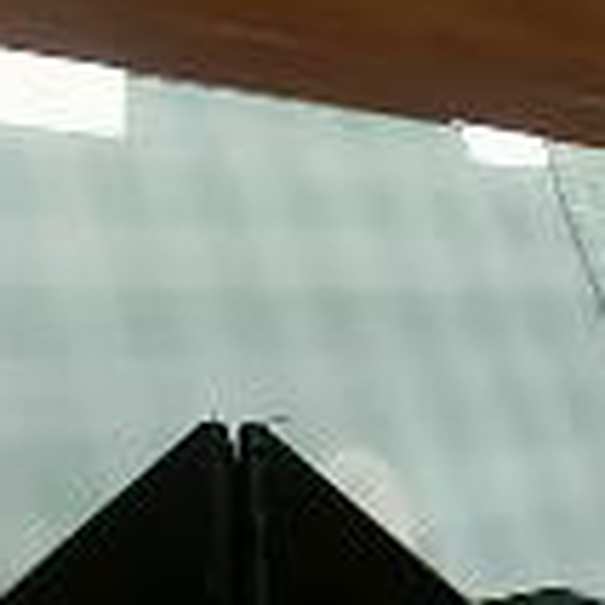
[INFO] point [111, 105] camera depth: 75 cm.
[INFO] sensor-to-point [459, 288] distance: 92 cm.
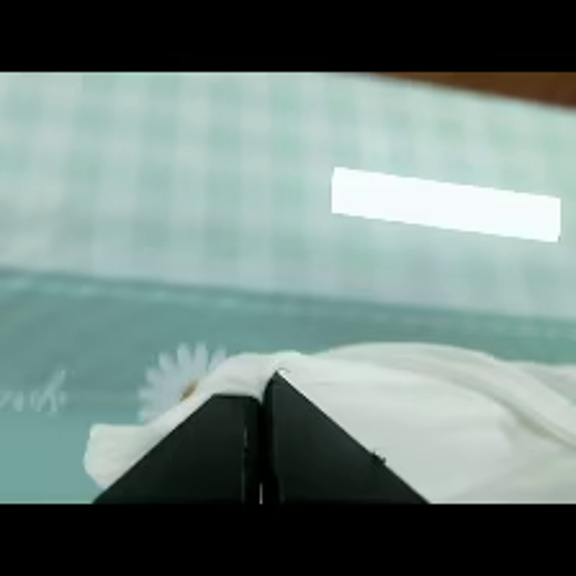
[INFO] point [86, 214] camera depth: 64 cm.
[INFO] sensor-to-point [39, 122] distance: 68 cm.
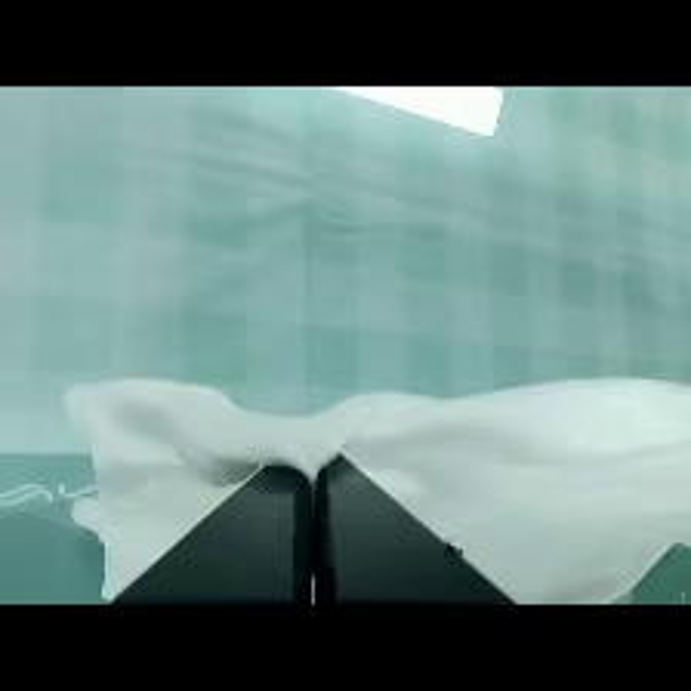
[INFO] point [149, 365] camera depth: 39 cm.
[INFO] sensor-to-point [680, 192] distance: 68 cm.
